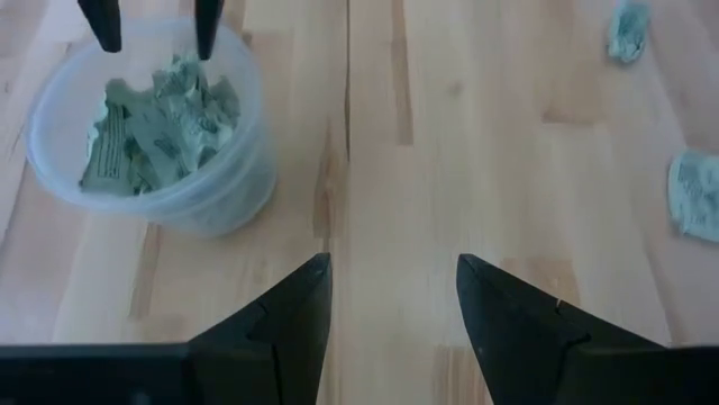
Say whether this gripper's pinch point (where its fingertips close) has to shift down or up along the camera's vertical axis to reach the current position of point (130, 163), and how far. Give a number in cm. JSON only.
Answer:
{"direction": "up", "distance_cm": 3.9}

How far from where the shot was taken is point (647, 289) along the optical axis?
201mm

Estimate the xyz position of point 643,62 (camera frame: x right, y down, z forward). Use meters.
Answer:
(0.201, -0.102, 0.257)

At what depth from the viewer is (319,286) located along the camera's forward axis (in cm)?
8.5

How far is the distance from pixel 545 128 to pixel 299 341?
0.232 meters

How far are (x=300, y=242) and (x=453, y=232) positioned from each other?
9.3cm

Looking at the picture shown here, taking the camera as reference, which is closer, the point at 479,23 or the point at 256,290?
the point at 256,290

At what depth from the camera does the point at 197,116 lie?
0.625ft

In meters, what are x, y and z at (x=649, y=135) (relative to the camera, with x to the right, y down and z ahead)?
(0.189, -0.046, 0.236)

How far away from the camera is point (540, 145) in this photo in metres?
0.238

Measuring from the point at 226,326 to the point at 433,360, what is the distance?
157 millimetres

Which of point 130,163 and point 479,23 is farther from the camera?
point 479,23

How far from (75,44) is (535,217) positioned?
37.3cm

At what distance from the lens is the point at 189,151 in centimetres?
19.2

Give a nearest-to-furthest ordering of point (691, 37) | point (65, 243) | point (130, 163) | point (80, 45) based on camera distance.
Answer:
point (130, 163)
point (65, 243)
point (691, 37)
point (80, 45)

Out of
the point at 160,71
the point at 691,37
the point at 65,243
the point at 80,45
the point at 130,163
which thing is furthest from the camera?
the point at 80,45

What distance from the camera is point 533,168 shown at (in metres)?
0.232

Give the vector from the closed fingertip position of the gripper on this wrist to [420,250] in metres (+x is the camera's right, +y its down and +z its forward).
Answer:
(0.024, 0.007, 0.107)

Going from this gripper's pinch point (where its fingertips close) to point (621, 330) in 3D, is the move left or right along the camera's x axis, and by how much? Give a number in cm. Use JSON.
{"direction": "right", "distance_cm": 3.5}

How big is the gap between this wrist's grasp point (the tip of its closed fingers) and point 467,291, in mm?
22

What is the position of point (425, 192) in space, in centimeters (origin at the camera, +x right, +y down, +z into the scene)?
(3.9, -0.8, 23.0)

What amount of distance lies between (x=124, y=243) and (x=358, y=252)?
0.489 ft

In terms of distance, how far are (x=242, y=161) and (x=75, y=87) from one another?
91mm

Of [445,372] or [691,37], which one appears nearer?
[445,372]

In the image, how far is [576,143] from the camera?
0.778 ft

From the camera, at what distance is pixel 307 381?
77 millimetres

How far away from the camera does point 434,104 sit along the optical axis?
0.254m
